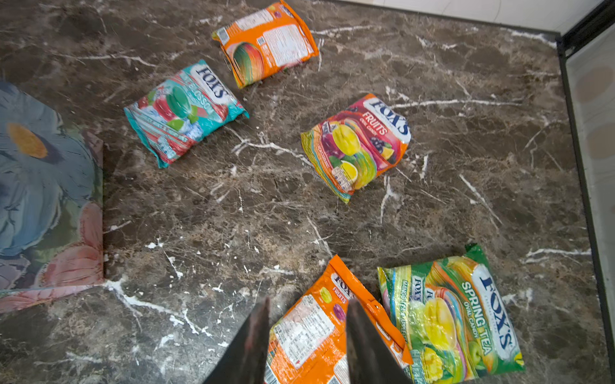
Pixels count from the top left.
Distance from the fingertips to the orange packet at [309, 335]: 182 mm.
